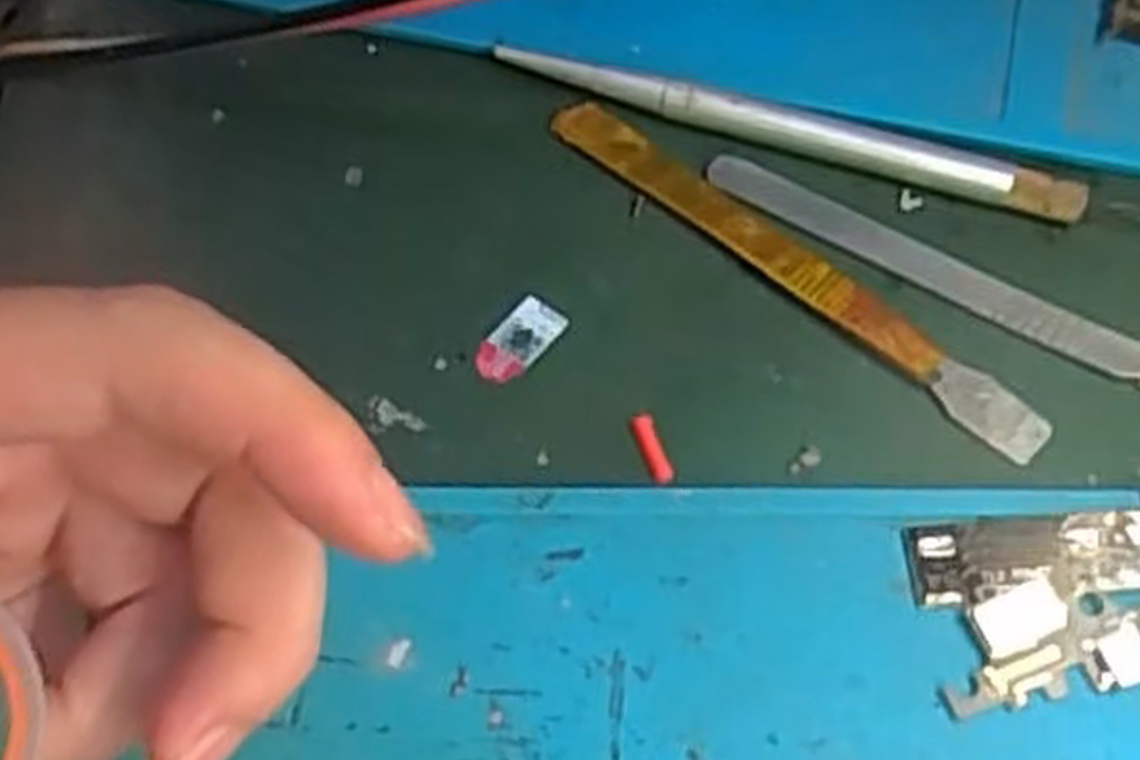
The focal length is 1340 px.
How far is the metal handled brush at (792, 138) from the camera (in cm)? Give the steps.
Opposite edges: (493, 53), (1087, 208)
True size across the view ~ 13.0 cm
Size in pixels = sqrt((1087 - 493)**2 + (208 - 53)**2) = 614 px
Distance = focal length * true size / size in pixels = 1340 * 13.0 / 614 = 28.4 cm
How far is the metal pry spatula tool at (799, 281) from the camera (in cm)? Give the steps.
Opposite edges: (563, 108), (1042, 448)
True size across the view ~ 11.9 cm
Size in pixels = sqrt((1042 - 563)**2 + (448 - 108)**2) = 587 px
Distance = focal length * true size / size in pixels = 1340 * 11.9 / 587 = 27.2 cm
